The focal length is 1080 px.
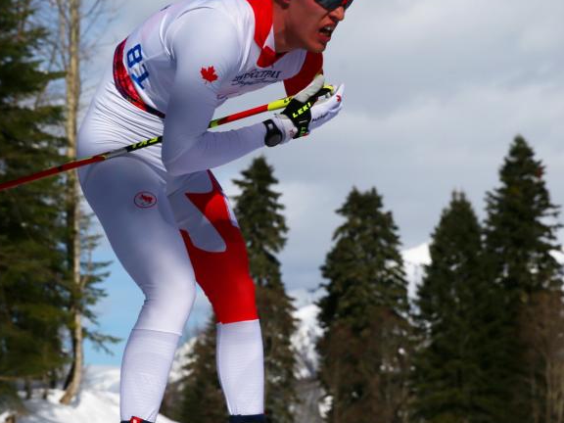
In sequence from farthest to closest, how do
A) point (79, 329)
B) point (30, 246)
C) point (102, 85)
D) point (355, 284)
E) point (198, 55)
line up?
point (355, 284) > point (79, 329) > point (30, 246) > point (102, 85) > point (198, 55)

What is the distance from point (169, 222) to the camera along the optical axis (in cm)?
342

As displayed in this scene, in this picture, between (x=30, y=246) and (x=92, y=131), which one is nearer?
(x=92, y=131)

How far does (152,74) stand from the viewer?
3399 mm

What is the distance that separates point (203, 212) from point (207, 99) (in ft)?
1.89

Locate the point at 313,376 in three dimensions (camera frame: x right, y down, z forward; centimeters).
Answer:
(144, 750, 4898)

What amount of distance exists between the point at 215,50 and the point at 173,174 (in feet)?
1.36

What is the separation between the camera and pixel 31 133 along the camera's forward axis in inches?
634

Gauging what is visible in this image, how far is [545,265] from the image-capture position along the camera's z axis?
4495 centimetres

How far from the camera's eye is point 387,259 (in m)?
47.8

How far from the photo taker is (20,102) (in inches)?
700

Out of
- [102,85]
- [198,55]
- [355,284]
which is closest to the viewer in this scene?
[198,55]

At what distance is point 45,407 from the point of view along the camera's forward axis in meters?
17.4

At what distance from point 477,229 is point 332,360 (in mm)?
8956

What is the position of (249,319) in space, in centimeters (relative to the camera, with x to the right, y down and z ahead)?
(-11, 36, 356)

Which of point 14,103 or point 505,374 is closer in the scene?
point 14,103

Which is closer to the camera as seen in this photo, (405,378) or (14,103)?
(14,103)

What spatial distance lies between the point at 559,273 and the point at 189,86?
146 feet

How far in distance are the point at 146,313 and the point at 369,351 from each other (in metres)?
39.9

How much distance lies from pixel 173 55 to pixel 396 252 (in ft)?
146

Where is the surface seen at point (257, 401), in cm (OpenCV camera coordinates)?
(-8, 62, 348)

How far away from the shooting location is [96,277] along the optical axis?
19779 mm

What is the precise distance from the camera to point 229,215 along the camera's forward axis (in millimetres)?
3607
